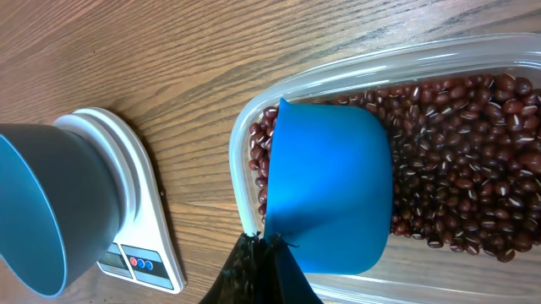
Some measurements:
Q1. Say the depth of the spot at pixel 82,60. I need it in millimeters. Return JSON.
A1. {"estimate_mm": 308}

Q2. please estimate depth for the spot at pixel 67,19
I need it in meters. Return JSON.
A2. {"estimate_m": 0.30}

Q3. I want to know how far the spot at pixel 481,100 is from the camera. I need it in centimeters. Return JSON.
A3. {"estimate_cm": 12}

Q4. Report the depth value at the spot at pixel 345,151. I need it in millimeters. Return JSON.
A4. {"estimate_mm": 112}

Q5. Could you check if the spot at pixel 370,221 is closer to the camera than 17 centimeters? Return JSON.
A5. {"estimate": true}

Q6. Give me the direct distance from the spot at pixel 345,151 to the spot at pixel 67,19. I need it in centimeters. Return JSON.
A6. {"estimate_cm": 35}

